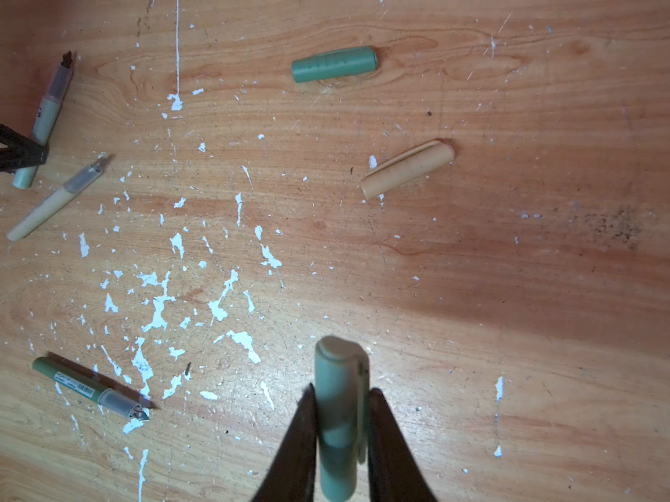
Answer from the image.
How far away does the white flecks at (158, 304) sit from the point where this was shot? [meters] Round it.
About 0.23 meters from the camera.
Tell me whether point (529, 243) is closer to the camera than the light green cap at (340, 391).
No.
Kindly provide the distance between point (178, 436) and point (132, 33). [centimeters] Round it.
Just about 31 centimeters.
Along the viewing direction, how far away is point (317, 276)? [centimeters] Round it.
Roughly 19 centimeters from the viewpoint.
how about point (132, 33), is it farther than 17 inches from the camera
No.
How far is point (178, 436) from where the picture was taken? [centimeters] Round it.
Close to 22 centimeters.
